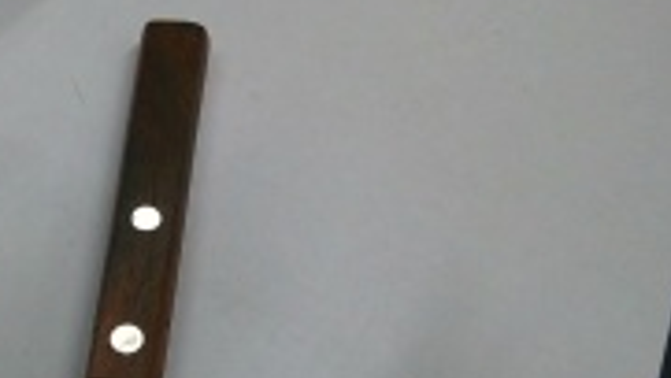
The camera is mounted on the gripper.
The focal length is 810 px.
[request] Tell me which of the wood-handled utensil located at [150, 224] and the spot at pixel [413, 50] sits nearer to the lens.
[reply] the wood-handled utensil located at [150, 224]
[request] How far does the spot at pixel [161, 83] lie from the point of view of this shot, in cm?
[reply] 18.0 centimeters
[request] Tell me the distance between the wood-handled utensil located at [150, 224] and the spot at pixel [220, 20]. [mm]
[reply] 76 millimeters
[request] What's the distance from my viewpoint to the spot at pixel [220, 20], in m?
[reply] 0.212 meters
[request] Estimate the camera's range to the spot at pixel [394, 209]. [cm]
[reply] 18.3 centimeters
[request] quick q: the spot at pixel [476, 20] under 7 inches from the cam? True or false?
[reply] false
